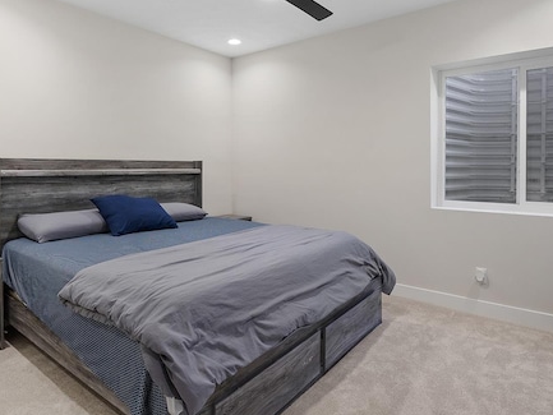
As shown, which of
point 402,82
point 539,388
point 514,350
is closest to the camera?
point 539,388

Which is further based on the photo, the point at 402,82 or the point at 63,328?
the point at 402,82

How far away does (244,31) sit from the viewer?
3881 millimetres

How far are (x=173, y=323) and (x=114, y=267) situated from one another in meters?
0.64

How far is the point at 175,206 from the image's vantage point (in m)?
3.80

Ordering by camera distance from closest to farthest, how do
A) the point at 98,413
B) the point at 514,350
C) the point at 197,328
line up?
the point at 197,328
the point at 98,413
the point at 514,350

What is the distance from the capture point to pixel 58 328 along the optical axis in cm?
201

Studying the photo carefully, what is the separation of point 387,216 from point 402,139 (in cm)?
74

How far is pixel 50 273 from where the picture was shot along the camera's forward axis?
6.90ft

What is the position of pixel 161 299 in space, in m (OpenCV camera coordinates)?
(-0.47, 0.37, 1.55)

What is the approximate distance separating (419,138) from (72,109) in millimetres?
3137

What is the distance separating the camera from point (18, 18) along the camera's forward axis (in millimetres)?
2831

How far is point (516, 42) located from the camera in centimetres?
315

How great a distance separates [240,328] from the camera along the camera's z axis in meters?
1.71

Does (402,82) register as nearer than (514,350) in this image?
No

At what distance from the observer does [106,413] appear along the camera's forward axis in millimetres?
1949

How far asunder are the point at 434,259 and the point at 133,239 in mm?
2635

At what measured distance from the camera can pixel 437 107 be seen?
3649mm

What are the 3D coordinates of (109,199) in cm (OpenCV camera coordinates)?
(-142, -7, 314)

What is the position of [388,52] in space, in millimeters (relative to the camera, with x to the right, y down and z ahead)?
(1054, -1474, 3703)

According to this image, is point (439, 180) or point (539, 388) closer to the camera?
point (539, 388)

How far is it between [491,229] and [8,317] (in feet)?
12.5

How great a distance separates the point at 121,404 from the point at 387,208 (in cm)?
288
